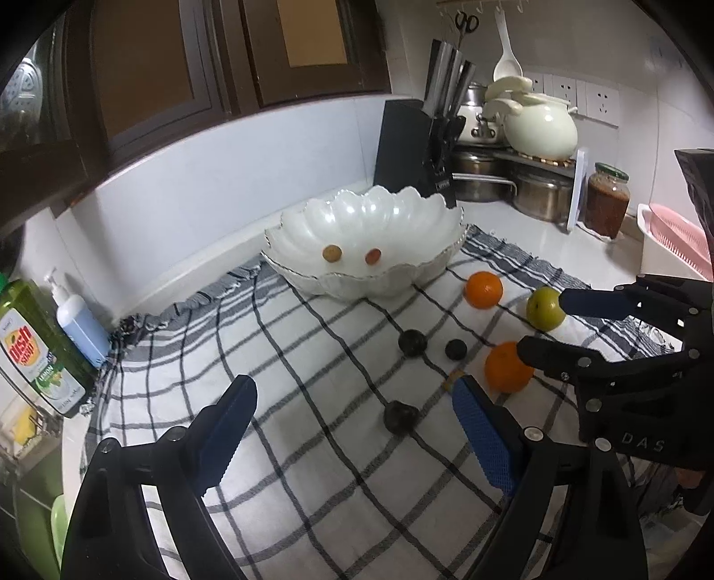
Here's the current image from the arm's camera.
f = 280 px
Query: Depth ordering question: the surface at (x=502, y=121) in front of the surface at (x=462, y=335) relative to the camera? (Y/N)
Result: N
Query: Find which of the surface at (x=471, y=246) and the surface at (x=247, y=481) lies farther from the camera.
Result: The surface at (x=471, y=246) is the farther one.
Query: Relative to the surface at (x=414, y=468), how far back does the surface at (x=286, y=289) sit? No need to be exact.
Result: Depth difference is 20cm.
